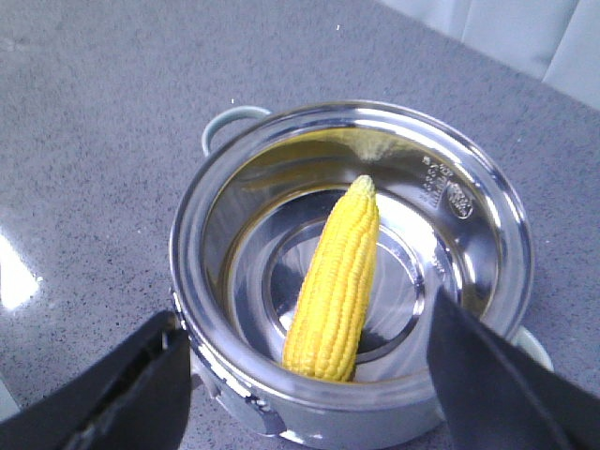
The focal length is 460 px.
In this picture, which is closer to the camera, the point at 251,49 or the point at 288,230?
the point at 288,230

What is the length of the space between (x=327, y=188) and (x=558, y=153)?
0.905 ft

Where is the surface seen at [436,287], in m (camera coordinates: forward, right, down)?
(0.374, 0.113, 0.059)

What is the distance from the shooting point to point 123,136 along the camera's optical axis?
54.9 centimetres

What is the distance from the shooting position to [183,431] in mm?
111

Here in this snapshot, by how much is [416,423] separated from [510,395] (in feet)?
0.764

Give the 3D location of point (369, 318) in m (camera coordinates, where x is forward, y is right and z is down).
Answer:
(0.377, 0.059, 0.085)

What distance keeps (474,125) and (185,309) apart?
0.407m

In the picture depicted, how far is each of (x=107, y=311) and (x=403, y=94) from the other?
41.2 centimetres

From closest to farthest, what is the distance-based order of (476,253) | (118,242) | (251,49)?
(476,253), (118,242), (251,49)

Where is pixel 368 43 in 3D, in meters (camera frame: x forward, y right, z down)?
(0.625, 0.097, -0.230)

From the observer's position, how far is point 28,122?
0.567 meters

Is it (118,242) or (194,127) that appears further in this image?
(194,127)

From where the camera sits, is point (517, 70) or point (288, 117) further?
point (517, 70)

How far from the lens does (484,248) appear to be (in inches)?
12.82

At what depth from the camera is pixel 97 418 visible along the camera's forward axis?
2.80 inches

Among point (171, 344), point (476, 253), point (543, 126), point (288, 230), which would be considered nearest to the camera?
point (171, 344)

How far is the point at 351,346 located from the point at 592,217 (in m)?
0.313

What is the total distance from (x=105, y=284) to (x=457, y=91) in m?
0.454

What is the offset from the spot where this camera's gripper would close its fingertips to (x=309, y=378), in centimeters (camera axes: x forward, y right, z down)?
(14.1, 0.4, 5.9)

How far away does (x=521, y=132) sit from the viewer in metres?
0.525

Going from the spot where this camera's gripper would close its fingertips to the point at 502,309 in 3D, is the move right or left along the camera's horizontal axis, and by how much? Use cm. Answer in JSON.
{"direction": "right", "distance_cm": 12.0}

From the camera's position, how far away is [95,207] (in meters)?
0.492

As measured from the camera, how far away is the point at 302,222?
42.4cm

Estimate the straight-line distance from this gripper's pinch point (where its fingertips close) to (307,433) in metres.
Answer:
0.196

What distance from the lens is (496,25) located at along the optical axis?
56.3cm

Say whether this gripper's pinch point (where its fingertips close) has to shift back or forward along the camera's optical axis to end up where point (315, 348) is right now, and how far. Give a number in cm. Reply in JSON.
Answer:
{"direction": "forward", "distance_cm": 17.9}
